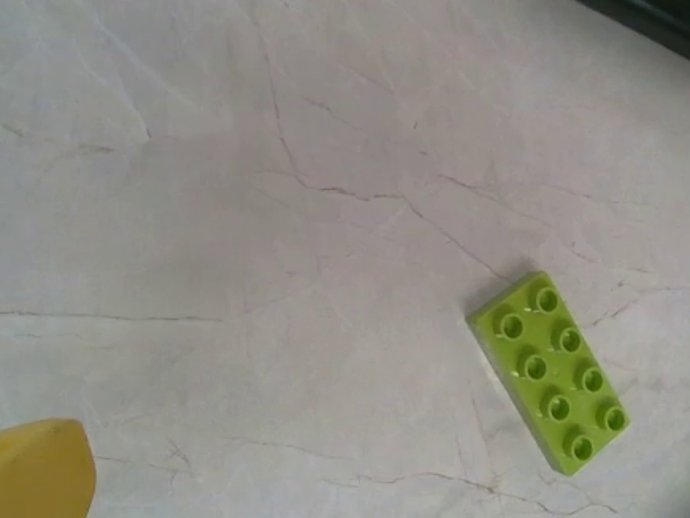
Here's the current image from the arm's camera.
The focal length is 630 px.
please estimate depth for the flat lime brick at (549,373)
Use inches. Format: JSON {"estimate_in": 8.2}
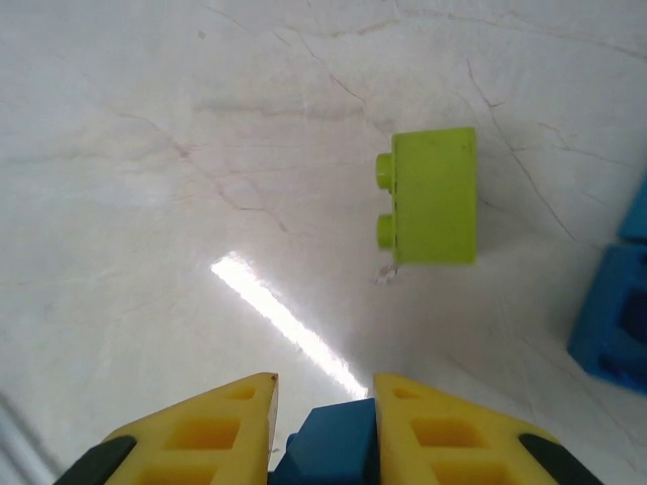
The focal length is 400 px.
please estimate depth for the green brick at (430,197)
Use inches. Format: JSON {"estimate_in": 3.7}
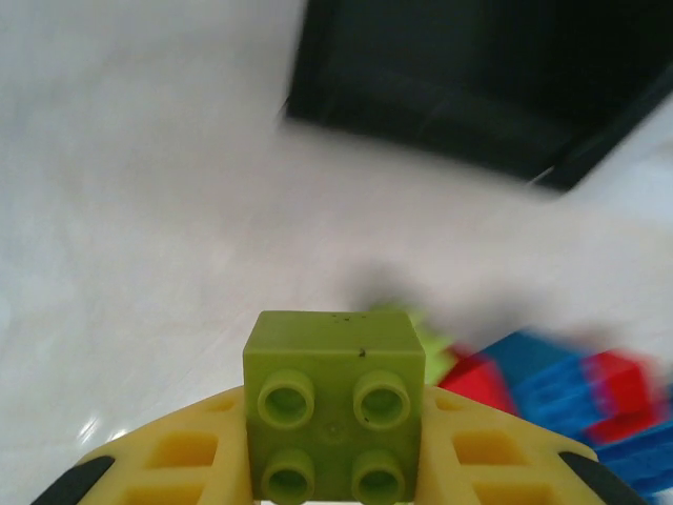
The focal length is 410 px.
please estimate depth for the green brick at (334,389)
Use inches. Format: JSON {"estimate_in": 2.8}
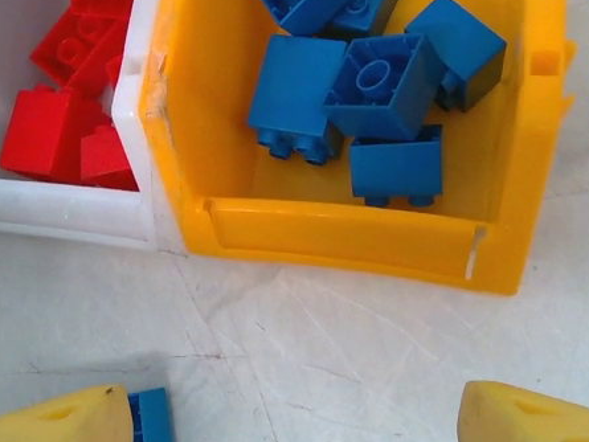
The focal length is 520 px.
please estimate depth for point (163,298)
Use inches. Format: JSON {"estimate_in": 9.3}
